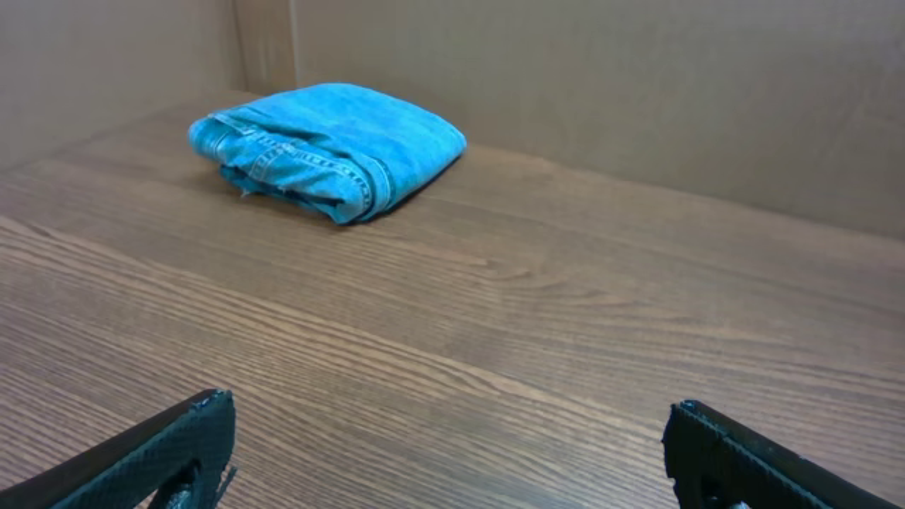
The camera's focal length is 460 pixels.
Query: gripper pushed 80 cm where it points... still short of the denim?
(1) No (2) Yes
Result: 1
Query: Is the denim on the gripper's right or left side?
(1) right (2) left
Result: 2
